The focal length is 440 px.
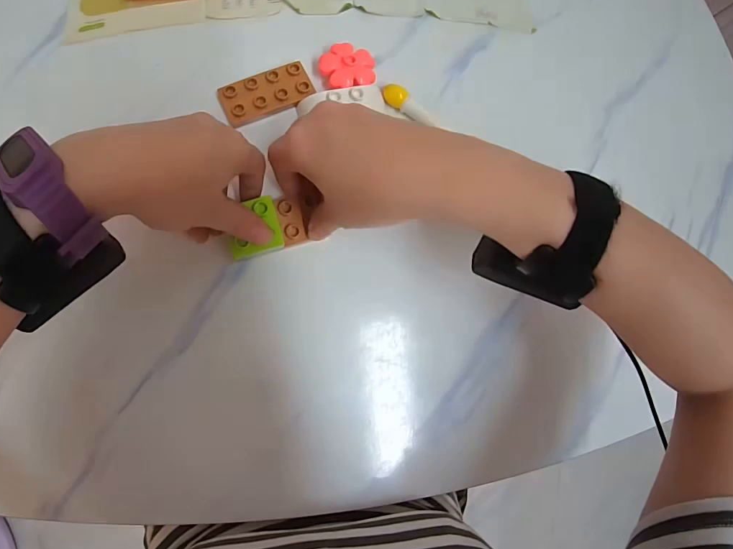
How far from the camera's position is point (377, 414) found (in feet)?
0.947

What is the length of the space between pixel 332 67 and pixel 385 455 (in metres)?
0.271

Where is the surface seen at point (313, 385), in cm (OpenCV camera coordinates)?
(-3.3, 7.3, 28.2)

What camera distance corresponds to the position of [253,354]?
276 millimetres

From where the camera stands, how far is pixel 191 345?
0.267 metres

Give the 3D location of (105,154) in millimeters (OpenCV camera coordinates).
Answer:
(-106, -53, 158)

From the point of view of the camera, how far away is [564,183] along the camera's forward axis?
185 mm

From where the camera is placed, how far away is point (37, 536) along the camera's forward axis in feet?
2.602

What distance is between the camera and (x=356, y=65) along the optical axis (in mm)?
293

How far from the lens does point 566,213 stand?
0.181 metres

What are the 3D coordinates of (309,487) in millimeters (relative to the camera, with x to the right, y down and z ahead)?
(-34, 144, 274)

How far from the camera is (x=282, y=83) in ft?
0.936

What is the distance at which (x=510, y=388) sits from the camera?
31.5cm
